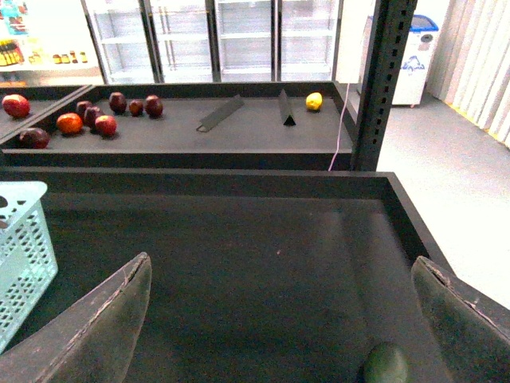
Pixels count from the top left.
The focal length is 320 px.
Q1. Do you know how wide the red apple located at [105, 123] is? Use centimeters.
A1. 7.4cm.

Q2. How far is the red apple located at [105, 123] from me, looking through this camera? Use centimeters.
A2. 119.3cm.

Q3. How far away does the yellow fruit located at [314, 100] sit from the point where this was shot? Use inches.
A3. 53.5in.

